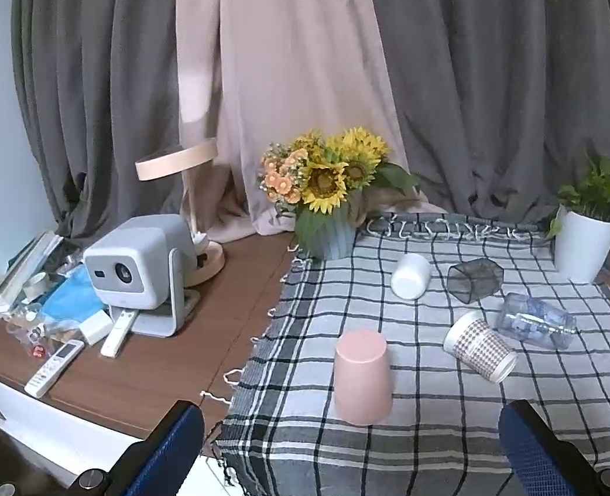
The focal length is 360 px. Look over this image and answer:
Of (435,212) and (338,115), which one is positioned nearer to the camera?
(338,115)

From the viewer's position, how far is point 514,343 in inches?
18.94

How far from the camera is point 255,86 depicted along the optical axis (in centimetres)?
75.6

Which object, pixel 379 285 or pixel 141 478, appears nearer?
pixel 141 478

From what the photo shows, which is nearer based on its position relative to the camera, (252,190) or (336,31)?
(336,31)

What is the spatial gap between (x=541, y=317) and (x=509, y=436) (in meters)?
0.465

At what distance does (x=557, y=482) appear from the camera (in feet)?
0.175

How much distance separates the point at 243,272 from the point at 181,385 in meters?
0.334

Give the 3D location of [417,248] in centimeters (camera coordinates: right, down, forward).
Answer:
(25.4, -0.2, 79.4)

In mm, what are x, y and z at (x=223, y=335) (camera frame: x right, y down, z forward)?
(-142, 148, 599)

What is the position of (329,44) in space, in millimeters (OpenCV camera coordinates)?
(39, -449, 698)

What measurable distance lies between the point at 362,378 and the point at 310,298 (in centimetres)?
30.0

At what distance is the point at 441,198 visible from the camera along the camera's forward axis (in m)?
0.861

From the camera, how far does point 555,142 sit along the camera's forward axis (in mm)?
675

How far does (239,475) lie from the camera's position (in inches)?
16.18

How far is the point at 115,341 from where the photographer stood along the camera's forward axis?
1.929 ft

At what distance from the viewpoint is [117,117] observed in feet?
2.609

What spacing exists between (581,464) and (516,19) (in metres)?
0.813

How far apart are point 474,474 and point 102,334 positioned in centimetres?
67.6

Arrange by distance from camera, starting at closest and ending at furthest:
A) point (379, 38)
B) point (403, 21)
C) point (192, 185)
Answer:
point (403, 21) < point (379, 38) < point (192, 185)

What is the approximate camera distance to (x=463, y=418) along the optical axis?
379 mm

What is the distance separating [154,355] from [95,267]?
18.7 cm

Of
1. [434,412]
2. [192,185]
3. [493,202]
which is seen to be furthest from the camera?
[192,185]
